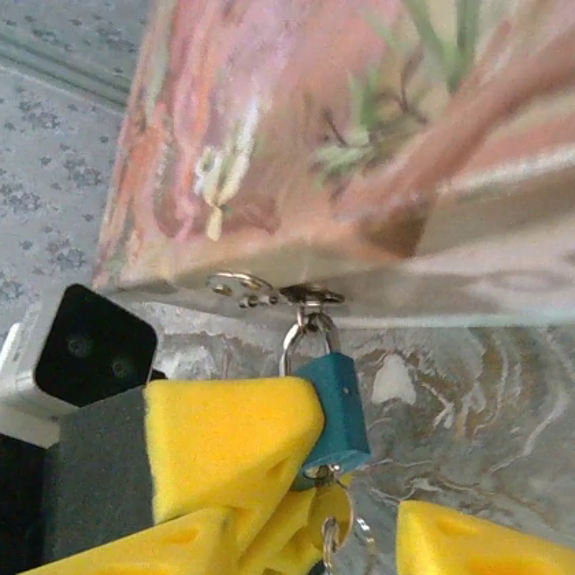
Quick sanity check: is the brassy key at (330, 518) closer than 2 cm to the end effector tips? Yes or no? no
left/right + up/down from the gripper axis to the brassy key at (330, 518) right by 0.4 cm, down by 2.4 cm
